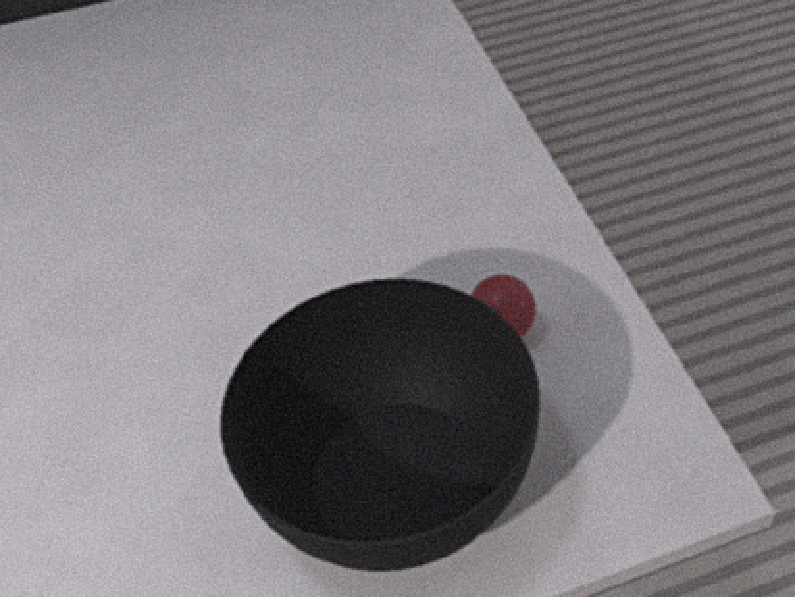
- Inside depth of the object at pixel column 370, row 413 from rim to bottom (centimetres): 12
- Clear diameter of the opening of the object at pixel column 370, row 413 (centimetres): 24
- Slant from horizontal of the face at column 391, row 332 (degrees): 71
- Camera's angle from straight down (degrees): 41
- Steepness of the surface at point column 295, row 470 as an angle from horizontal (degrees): 50
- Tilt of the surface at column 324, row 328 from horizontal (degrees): 81
